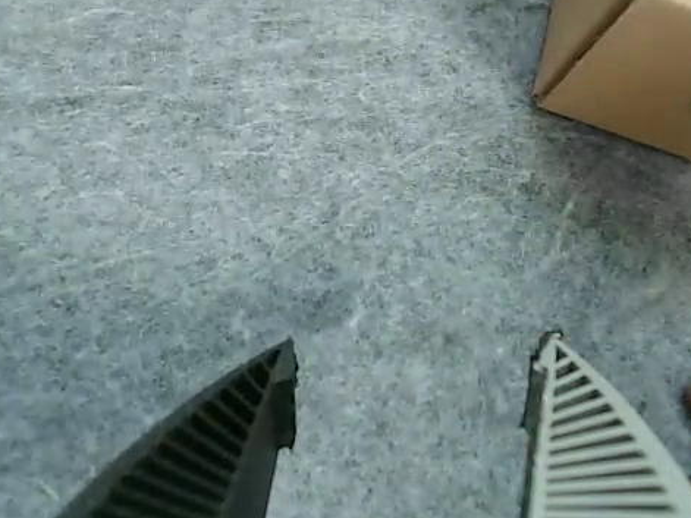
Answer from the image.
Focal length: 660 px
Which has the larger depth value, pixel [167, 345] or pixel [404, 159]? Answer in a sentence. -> Of pixel [167, 345] and pixel [404, 159], the one with the larger depth is pixel [404, 159].
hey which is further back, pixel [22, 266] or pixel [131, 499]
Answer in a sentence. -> Of pixel [22, 266] and pixel [131, 499], the one farther from the camera is pixel [22, 266].
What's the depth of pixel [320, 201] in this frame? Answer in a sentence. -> The distance from the camera to pixel [320, 201] comes out to 17.8 centimeters.
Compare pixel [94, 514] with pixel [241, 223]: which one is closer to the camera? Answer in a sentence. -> Of pixel [94, 514] and pixel [241, 223], the lower depth value goes to pixel [94, 514].
